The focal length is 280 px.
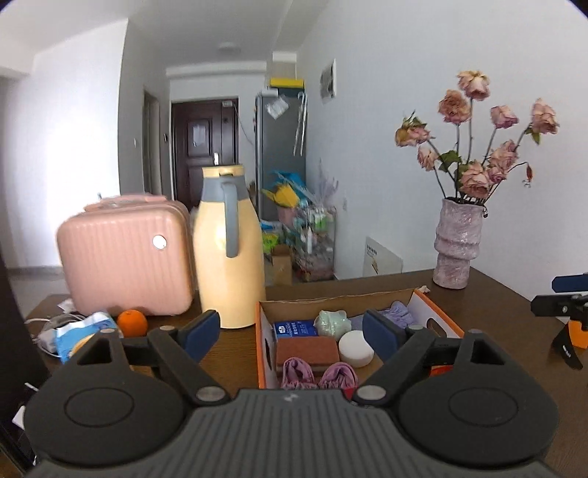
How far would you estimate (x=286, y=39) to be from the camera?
106.21 inches

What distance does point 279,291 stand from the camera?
0.683 meters

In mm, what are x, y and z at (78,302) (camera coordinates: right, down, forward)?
(-478, 126, 469)

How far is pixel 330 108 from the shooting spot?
2.133 metres

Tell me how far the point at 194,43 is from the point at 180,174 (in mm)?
2280

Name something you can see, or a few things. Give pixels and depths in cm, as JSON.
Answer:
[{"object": "fridge", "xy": [280, 146], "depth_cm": 297.3}, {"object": "pink case", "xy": [124, 257], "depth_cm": 47.4}]

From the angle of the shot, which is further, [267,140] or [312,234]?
[267,140]

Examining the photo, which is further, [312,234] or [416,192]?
[312,234]

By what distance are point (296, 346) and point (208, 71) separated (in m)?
4.611

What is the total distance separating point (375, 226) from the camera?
159.0 centimetres

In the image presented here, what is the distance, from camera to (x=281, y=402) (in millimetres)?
55

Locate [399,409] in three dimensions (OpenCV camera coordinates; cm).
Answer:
(2.4, 3.7, 5.0)

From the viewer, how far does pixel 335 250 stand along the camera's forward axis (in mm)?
2297

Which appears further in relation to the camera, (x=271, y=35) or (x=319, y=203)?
(x=271, y=35)

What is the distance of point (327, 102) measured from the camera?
216.7cm

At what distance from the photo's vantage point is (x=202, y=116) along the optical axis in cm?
417.1

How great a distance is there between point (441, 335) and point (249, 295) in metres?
0.370

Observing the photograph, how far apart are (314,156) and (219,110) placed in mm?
2514
